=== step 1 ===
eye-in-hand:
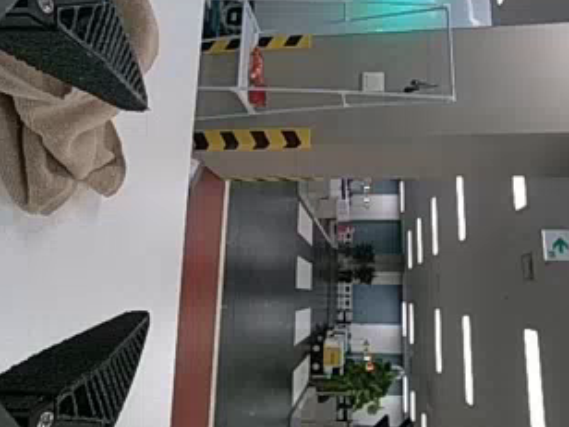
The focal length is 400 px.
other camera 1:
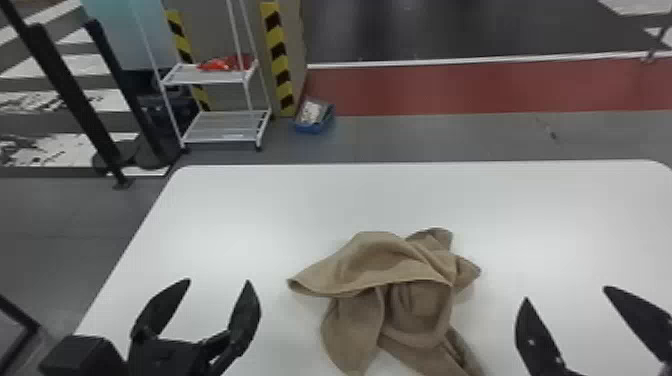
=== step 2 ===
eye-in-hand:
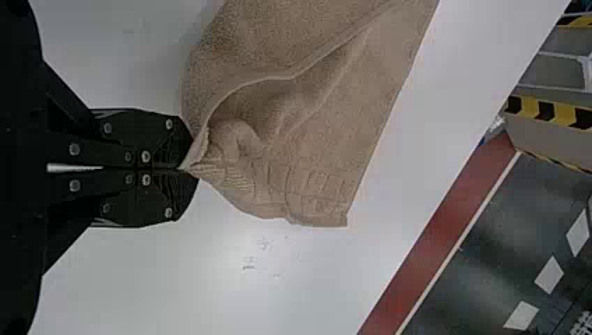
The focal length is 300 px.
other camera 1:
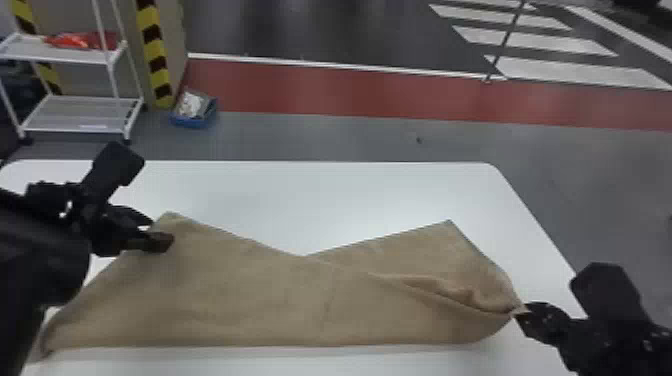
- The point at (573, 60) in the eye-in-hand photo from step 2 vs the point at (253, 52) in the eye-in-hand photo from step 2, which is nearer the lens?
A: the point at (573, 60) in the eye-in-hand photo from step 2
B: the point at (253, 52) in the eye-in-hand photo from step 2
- B: the point at (253, 52) in the eye-in-hand photo from step 2
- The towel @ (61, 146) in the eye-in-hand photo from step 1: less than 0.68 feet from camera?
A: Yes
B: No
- B: No
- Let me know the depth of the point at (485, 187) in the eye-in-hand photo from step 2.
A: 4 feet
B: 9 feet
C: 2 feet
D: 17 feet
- B: 9 feet
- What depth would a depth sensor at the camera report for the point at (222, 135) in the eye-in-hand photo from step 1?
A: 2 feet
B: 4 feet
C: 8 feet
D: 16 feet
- C: 8 feet
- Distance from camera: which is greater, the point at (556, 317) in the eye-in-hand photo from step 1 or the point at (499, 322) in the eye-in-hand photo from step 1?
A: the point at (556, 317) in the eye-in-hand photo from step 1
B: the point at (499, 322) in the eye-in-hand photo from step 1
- B: the point at (499, 322) in the eye-in-hand photo from step 1
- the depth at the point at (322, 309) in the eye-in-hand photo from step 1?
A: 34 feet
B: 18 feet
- A: 34 feet
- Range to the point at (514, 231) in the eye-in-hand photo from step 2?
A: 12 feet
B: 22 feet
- A: 12 feet
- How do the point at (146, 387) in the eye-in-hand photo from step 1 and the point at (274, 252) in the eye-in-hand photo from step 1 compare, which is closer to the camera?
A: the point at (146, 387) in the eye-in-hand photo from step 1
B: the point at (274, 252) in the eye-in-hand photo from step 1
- A: the point at (146, 387) in the eye-in-hand photo from step 1
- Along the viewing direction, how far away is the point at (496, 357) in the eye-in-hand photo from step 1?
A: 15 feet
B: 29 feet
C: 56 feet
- A: 15 feet
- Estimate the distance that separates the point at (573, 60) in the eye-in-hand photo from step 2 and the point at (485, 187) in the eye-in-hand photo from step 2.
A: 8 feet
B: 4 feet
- B: 4 feet
